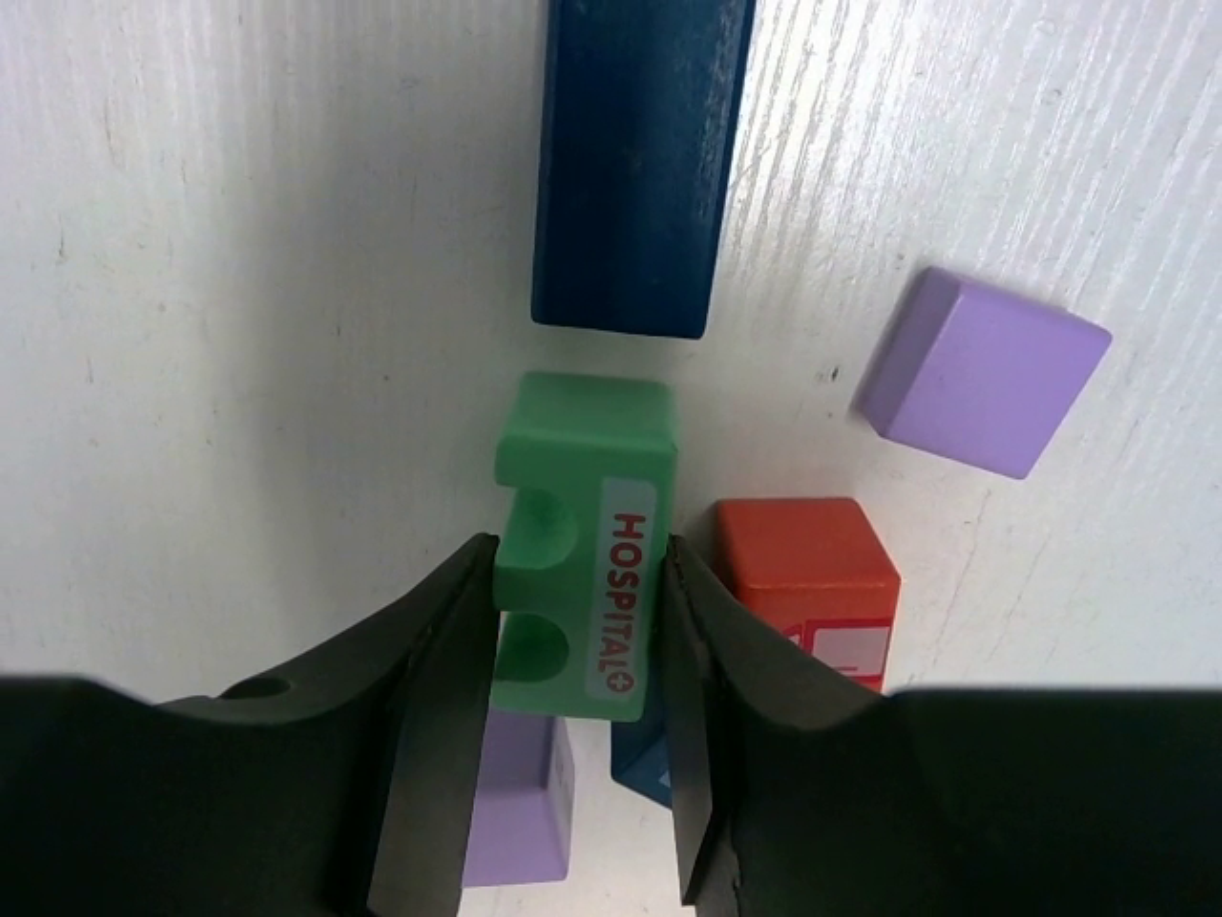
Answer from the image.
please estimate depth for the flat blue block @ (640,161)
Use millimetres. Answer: Estimated at 114 millimetres.
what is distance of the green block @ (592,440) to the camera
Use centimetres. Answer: Somewhere near 11.9 centimetres.
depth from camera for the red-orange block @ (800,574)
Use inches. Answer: It's about 5.2 inches away.
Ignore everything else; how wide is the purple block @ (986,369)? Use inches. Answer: 1.3 inches, roughly.
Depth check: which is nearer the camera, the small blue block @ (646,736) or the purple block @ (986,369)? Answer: The purple block is closest.
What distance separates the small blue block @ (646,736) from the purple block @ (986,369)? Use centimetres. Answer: ~9.3 centimetres
